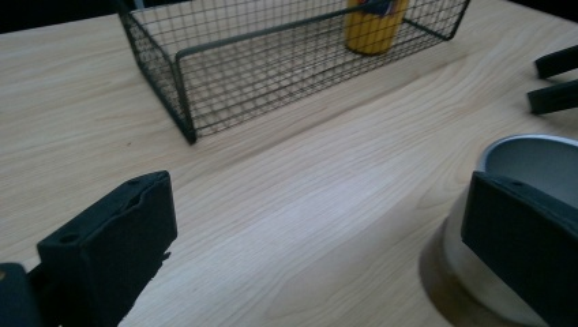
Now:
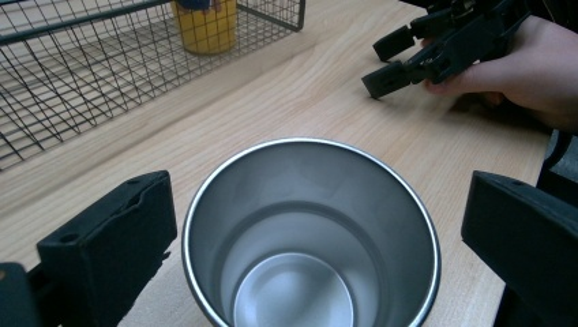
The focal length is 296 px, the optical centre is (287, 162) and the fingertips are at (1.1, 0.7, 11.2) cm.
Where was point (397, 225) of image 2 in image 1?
out of view
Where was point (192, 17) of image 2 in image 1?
[370, 24]
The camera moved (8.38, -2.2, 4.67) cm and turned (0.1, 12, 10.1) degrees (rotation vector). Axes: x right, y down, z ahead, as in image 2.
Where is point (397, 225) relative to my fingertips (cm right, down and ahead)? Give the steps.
Same point in image 1: out of view, so can't triangulate
Depth ~ 11.4 cm
Right of the camera = (x - centre x) * depth / focal length = (397 - 287) * 11.4 / 296 = 4.2 cm
Down from the camera = (y - centre y) * depth / focal length = (225 - 162) * 11.4 / 296 = 2.4 cm
Offset = (right, down, depth) - fingertips = (4.2, 2.4, 11.4) - (1.1, 0.7, 11.2) = (3.1, 1.7, 0.2) cm
Is that point where the fingertips would close? maybe
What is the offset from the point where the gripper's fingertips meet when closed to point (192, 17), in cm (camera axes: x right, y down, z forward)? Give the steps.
Same point in image 1: (370, 24)
Lens distortion: small
Without the rotation = (370, 24) rotated by (-0.1, -12, -10.1) degrees = (282, 22)
Parallax in x = 282 - 192 = 90 px
Pixels from centre = 282 - 287 = -5 px
Depth = (focal length * move right - pixels from centre * move ahead) / parallax = (296 * 8.38 - (-5) * 4.67) / 90 = (2480.48 - (-23.35)) / 90 = 2503.83 / 90 = 27.8 cm
Right of the camera ~ -9.0 cm
Down from the camera ~ -13.8 cm
Offset = (right, down, depth) - fingertips = (-9.0, -13.8, 27.8) - (1.1, 0.7, 11.2) = (-10.1, -14.5, 16.6) cm
Is that point where the fingertips would close? no
